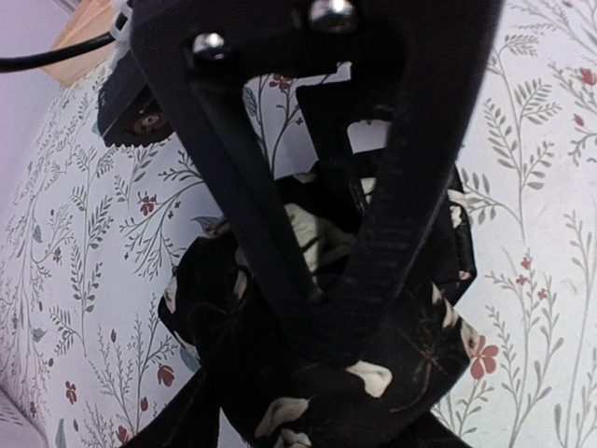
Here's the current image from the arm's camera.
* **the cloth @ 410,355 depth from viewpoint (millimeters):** 61
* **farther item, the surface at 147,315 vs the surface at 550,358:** surface at 147,315
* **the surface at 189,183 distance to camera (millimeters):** 166
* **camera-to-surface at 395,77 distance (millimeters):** 99
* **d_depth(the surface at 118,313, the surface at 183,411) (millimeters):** 94
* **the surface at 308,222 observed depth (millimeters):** 86
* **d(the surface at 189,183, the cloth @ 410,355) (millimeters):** 142
